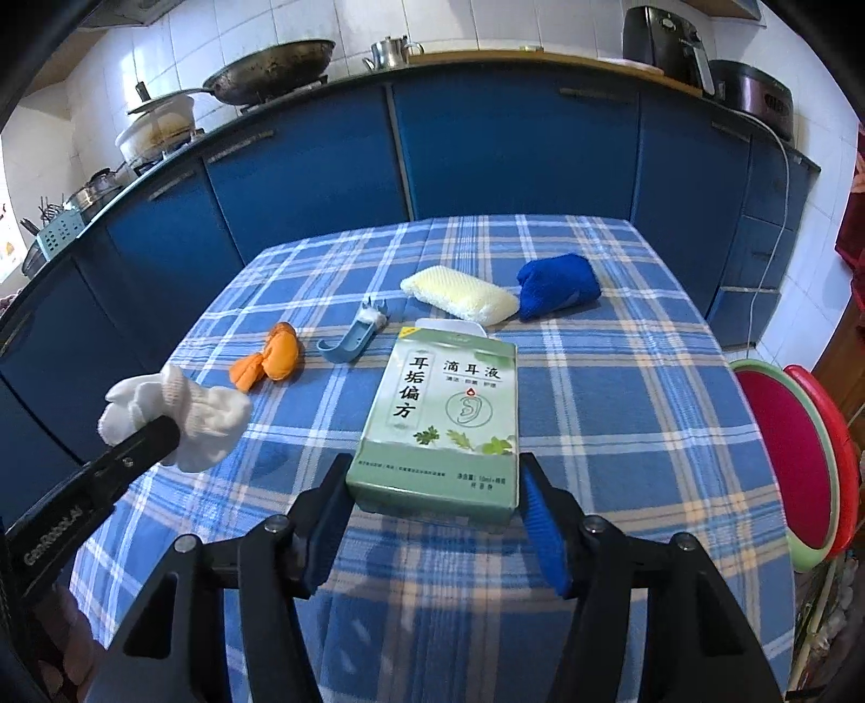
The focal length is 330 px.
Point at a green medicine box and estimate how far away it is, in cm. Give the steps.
Location: (449, 411)
Edge pixels: (368, 413), (518, 433)
Apparent size = sqrt((518 - 368)**2 + (433 - 413)**2) = 151 px
True size ~ 5.5 cm
Distance from the camera = focal length * true size / apparent size = 330 * 5.5 / 151 = 12.0 cm
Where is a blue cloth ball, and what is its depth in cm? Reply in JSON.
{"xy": [557, 284], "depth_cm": 22.7}
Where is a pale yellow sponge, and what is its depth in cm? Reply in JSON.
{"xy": [460, 295], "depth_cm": 24.2}
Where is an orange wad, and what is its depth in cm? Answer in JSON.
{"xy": [271, 363], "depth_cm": 22.6}
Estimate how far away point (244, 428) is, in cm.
15.7
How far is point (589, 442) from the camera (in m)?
0.171
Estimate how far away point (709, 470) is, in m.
0.139
